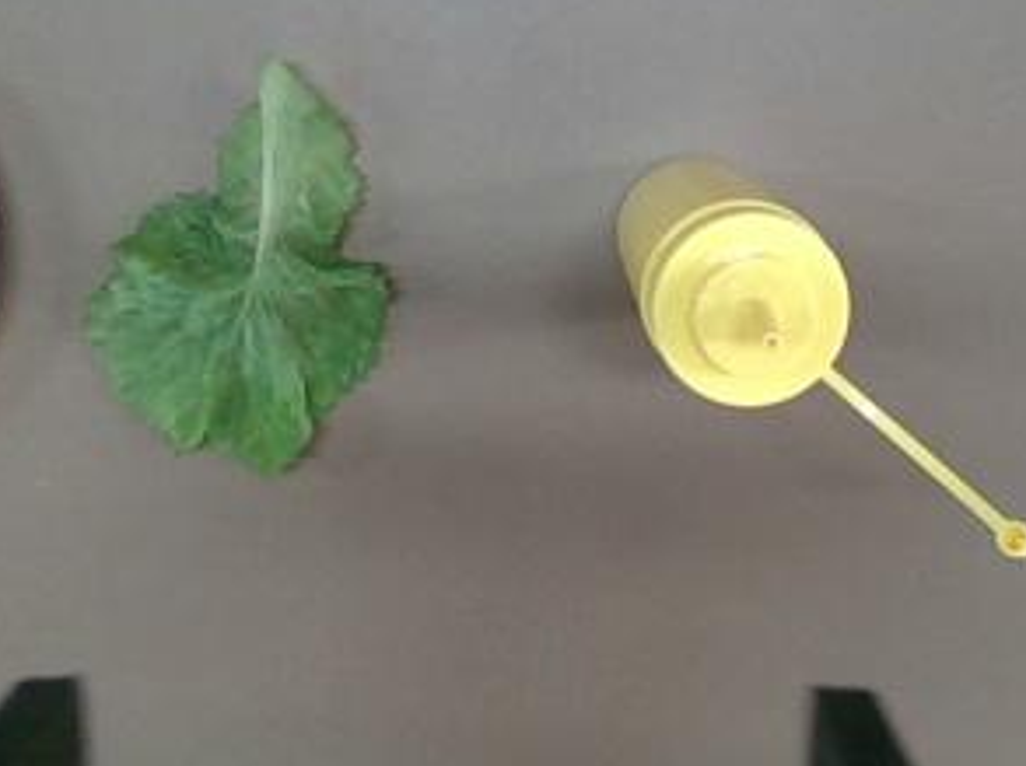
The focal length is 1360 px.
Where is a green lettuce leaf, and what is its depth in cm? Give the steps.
Location: (232, 323)
Endpoints: (150, 422), (359, 169)
Apparent size = sqrt((359 - 150)^2 + (422 - 169)^2) = 328 px
True size ≈ 14.0 cm
Distance = focal length * true size / apparent size = 1360 * 14.0 / 328 = 58.0 cm
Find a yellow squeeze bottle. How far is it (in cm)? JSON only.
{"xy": [737, 285], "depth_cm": 40.8}
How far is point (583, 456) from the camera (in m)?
0.591
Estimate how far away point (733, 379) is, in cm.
41.6
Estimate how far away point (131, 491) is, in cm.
59.2
